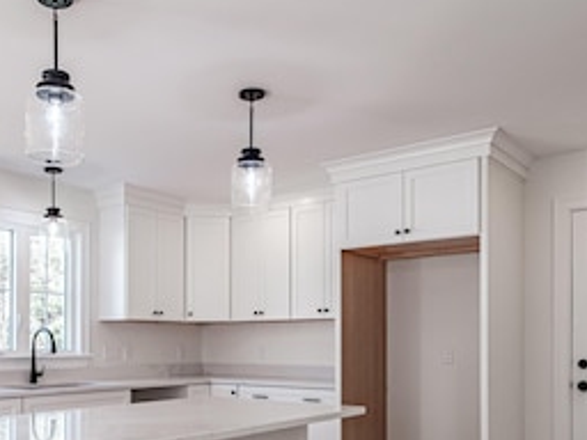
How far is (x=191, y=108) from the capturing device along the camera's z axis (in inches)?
142

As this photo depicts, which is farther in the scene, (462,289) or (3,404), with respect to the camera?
(462,289)

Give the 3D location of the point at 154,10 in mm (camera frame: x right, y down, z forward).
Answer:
(-538, -769, 2583)

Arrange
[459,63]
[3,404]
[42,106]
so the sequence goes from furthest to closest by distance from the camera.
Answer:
[3,404]
[459,63]
[42,106]

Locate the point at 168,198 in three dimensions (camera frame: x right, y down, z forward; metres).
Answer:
(-1.08, -0.17, 5.60)

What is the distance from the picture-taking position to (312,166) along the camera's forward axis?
493cm

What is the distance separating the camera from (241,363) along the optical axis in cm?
594

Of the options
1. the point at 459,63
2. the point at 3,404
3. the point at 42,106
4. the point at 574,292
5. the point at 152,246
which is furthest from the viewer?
the point at 152,246

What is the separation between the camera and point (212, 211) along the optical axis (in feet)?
19.0

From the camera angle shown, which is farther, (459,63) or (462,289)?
(462,289)

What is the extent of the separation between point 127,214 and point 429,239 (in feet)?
7.69

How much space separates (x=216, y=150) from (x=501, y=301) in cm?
200

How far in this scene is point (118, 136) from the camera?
13.2 ft

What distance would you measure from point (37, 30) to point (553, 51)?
7.05 feet

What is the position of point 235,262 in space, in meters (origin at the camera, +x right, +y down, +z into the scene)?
(-0.53, 0.38, 5.71)

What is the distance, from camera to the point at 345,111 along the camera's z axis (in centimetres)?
376

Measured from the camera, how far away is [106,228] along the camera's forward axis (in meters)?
5.32

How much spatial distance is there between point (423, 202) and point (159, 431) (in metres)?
2.66

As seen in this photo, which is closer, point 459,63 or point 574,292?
point 459,63

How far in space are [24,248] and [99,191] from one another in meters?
0.85

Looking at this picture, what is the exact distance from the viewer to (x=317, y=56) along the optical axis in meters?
3.07

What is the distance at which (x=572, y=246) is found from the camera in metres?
4.65

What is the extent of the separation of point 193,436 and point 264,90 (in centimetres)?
188
